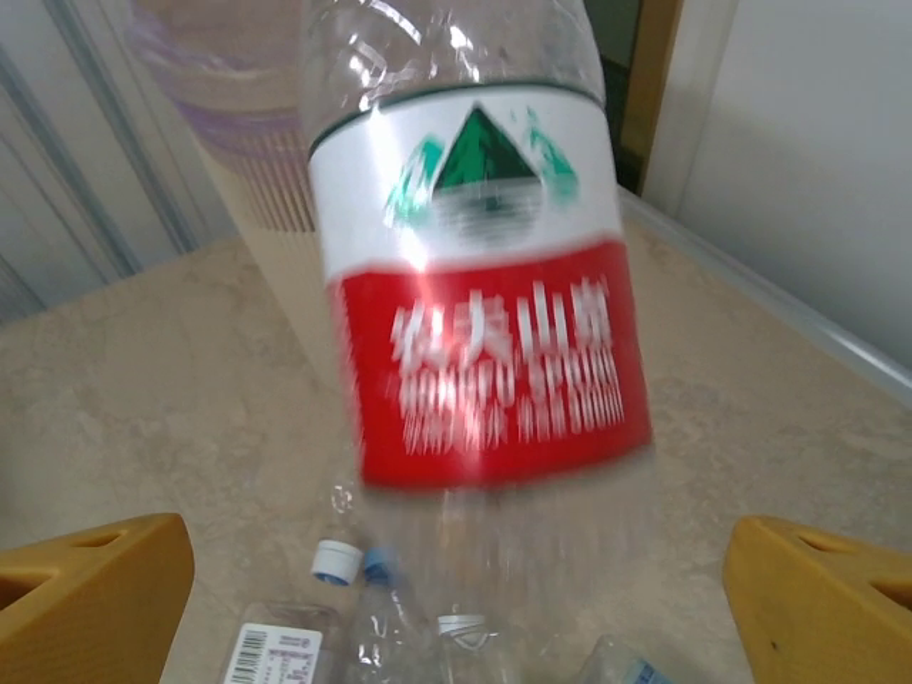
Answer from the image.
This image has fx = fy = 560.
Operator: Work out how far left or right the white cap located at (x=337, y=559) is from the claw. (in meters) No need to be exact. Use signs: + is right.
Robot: -0.08
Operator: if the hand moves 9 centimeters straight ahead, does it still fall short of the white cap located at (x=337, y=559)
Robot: Yes.
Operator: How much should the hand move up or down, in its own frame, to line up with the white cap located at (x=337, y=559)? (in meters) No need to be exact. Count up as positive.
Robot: -0.22
